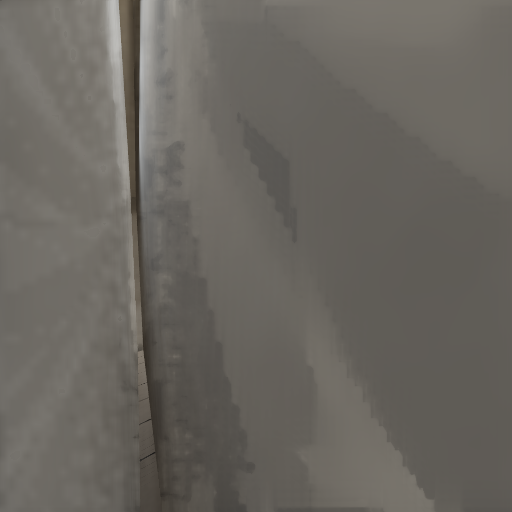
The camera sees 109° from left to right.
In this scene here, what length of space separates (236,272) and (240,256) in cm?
1.5

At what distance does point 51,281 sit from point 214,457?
27.0 centimetres

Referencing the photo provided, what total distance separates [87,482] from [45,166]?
0.19 m

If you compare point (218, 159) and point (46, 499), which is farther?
point (218, 159)

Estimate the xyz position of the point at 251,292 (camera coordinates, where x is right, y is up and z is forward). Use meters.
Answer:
(-0.003, -0.027, 0.132)

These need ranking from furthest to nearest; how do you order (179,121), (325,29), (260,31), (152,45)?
(152,45), (179,121), (260,31), (325,29)

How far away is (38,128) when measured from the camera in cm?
7.4

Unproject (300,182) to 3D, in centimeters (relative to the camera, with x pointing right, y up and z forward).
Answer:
(2.2, 3.6, 9.0)

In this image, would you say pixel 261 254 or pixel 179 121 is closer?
pixel 261 254

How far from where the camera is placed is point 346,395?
0.242 feet

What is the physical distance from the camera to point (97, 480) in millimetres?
139

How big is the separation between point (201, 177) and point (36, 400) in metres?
0.21

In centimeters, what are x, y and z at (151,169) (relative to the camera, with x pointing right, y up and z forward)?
(-42.5, 35.2, 73.6)

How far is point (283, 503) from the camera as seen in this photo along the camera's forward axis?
0.362 ft

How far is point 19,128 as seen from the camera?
0.06m

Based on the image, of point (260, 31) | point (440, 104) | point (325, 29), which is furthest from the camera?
point (260, 31)

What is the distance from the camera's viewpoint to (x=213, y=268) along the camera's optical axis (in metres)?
0.19

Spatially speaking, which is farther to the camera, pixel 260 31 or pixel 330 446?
pixel 260 31

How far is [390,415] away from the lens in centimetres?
6.1

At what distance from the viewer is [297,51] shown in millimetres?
88

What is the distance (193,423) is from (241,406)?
228 millimetres

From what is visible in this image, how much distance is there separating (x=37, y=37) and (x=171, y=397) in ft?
2.19

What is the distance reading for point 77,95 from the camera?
0.13m
